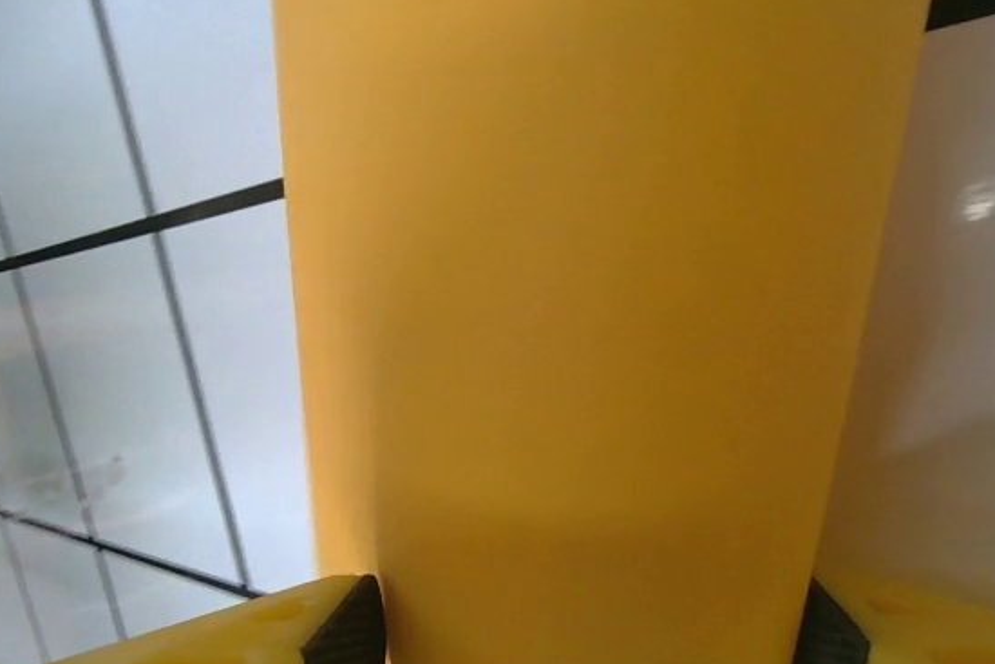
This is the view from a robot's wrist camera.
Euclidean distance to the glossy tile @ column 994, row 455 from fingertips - 2.1 inches
